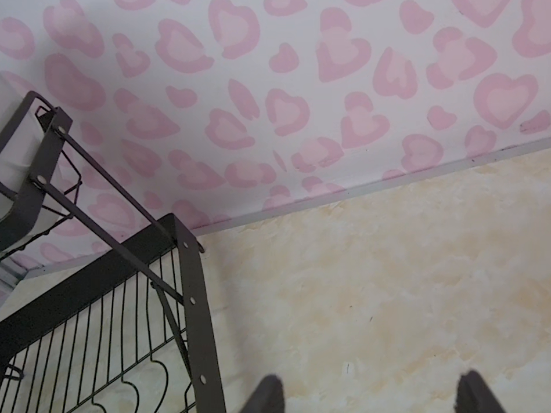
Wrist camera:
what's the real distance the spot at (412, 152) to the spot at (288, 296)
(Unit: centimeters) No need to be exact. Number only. 23
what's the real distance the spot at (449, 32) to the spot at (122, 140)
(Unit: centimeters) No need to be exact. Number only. 45
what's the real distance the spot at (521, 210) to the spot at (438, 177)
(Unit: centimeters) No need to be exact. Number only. 11
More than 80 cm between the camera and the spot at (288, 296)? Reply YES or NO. NO
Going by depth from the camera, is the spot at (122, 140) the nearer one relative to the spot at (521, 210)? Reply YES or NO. NO
